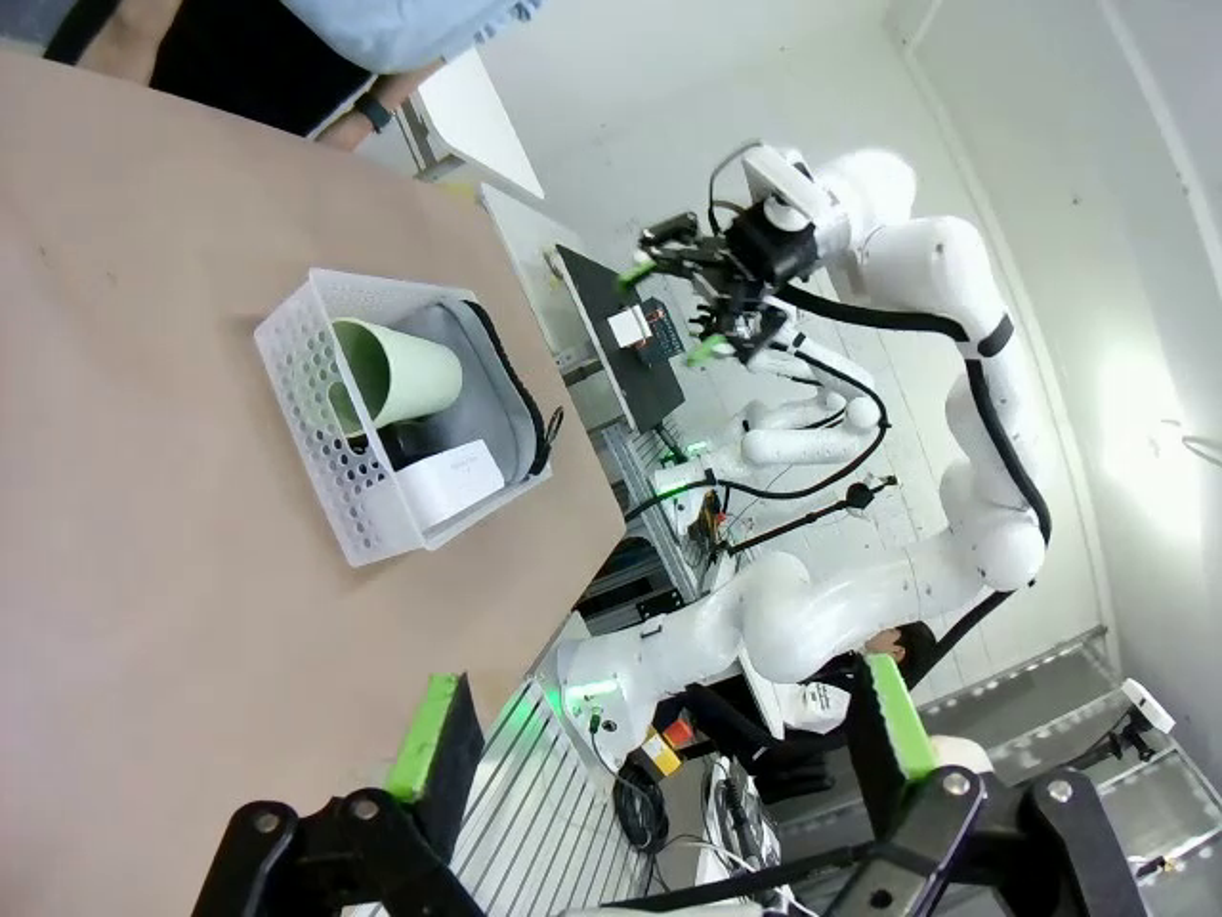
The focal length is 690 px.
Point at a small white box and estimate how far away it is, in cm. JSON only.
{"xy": [447, 482], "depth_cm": 51.3}
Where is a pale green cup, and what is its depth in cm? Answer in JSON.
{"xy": [409, 377], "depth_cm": 51.4}
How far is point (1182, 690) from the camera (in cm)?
240.7
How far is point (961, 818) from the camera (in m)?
0.08
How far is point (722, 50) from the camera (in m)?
2.92
